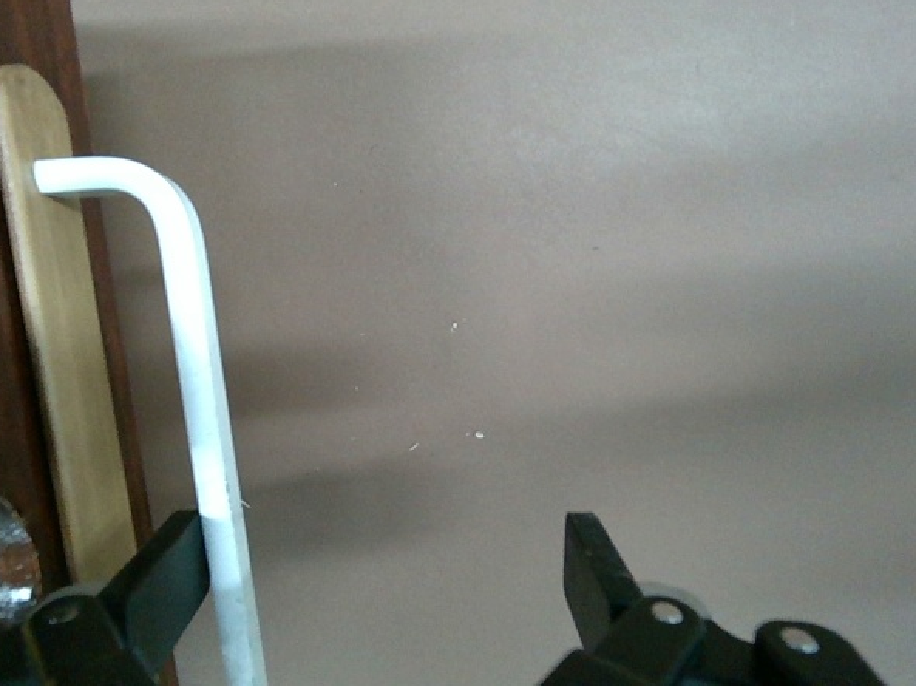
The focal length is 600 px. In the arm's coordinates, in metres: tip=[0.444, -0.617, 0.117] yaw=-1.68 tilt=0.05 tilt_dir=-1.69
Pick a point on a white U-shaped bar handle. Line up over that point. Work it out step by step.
White U-shaped bar handle: at (90, 175)
Spot straight below the gripper: (393, 426)
Offset right in the image ≈ -0.066 m
Offset up in the image ≈ 0.099 m
Image right, in the arm's axes = (cos(yaw), sin(yaw)) = (cos(-1.68), sin(-1.68)) = (-0.109, -0.994)
Image up, in the arm's axes = (-sin(yaw), cos(yaw)) = (0.994, -0.109)
Move = offset right · image right + offset up · image up = -0.066 · (-0.109, -0.994) + 0.099 · (0.994, -0.109) = (0.106, 0.055) m
Goal = tip + move = (0.444, -0.617) + (0.106, 0.055) = (0.550, -0.562) m
Length of the move = √(0.106² + 0.055²) = 0.119 m
Already lined up (within 0.02 m)? 0.119 ≥ 0.02, so no
